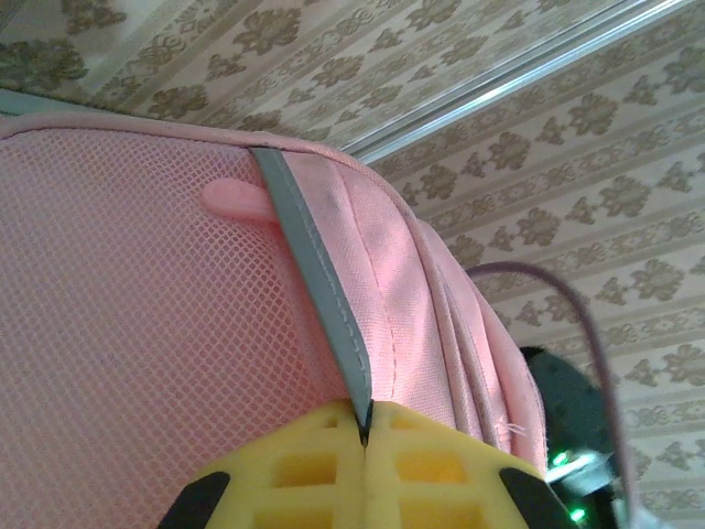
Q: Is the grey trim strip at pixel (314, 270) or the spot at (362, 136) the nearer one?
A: the grey trim strip at pixel (314, 270)
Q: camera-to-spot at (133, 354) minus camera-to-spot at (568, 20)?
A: -0.523 m
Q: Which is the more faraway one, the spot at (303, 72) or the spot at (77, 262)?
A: the spot at (303, 72)
